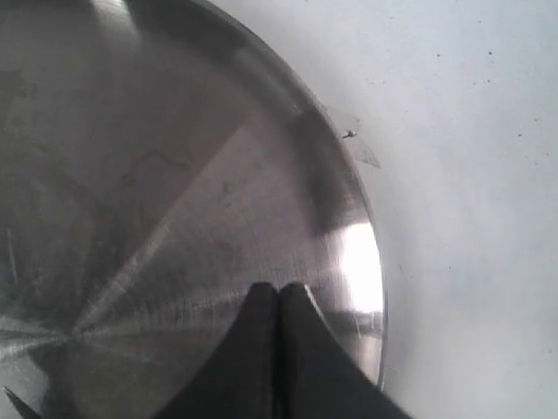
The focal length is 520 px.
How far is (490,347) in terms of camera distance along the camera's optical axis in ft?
0.898

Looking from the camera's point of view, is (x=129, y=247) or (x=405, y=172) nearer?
(x=129, y=247)

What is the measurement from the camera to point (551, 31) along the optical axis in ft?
1.054

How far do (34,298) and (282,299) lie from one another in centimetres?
10.1

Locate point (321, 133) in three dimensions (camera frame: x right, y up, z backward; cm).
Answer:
(1.9, 3.3, -22.7)

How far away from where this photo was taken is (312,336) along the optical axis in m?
0.092

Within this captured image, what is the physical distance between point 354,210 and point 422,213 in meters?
0.045

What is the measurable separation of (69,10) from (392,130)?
5.92 inches

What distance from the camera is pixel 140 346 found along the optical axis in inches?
7.18

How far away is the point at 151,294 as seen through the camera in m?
0.186

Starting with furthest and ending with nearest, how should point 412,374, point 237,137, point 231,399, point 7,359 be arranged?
point 412,374, point 237,137, point 7,359, point 231,399

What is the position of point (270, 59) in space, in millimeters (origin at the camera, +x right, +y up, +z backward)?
(-4, 63, -217)

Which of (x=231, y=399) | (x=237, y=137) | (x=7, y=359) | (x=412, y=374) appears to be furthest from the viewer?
(x=412, y=374)

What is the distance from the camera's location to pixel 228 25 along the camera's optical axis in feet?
0.680

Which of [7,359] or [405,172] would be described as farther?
[405,172]

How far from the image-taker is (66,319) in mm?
172

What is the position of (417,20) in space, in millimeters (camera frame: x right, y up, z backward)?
(71, 97, -264)

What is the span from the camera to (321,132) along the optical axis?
0.227 meters

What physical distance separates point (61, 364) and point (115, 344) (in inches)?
0.68

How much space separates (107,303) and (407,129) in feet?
0.527

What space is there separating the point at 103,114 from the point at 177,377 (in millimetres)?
96

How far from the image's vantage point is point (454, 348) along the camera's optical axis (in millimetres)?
261
